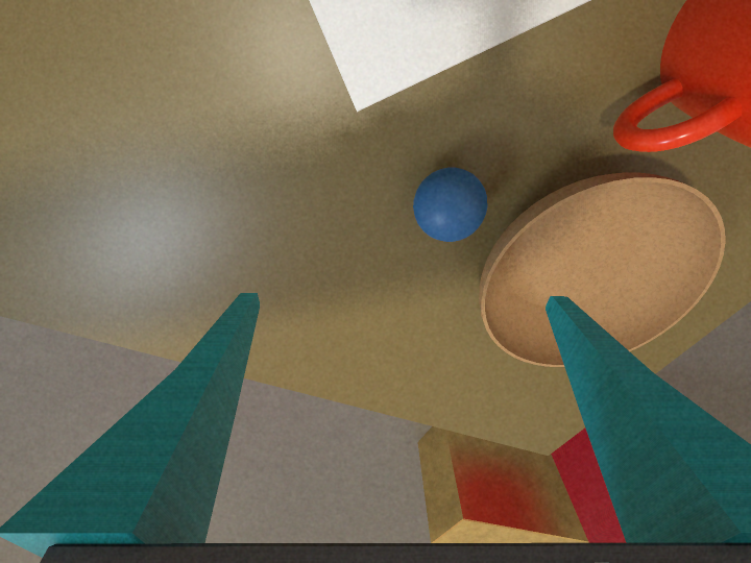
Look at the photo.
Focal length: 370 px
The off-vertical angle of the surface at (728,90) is 3°.
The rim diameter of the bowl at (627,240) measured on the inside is 14.1 centimeters.
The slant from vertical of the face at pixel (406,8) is 90°.
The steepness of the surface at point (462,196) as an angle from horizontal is 37°.
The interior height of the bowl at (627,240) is 3.7 centimeters.
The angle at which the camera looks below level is 54°.
